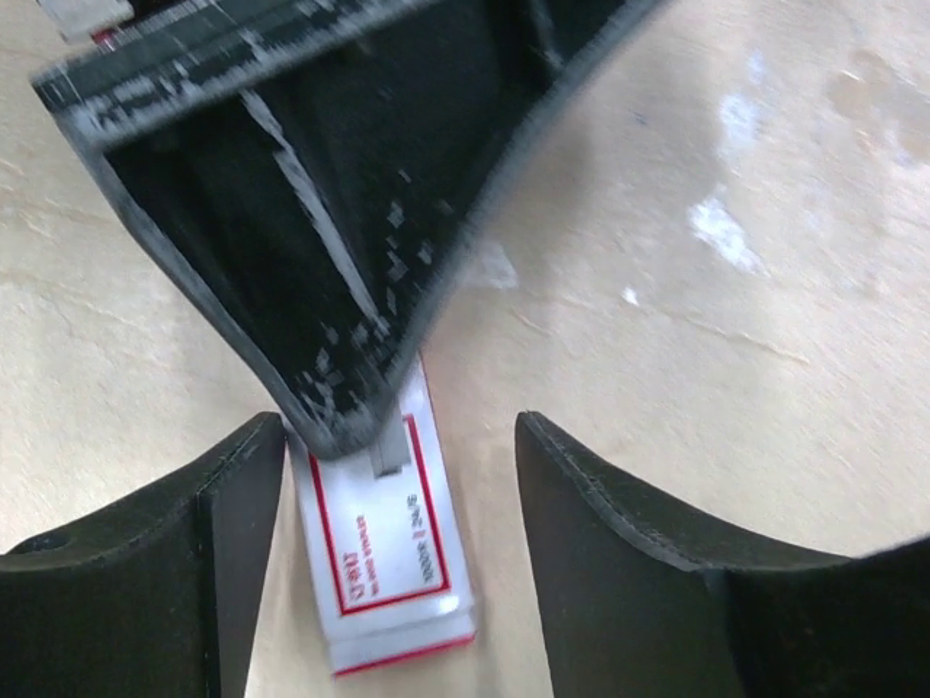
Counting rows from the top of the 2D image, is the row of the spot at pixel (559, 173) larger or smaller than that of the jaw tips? The row number is smaller for the spot at pixel (559, 173).
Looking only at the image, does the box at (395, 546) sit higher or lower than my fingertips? In the image, the box at (395, 546) appears lower than the fingertips.
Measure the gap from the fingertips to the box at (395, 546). 29 millimetres, roughly.
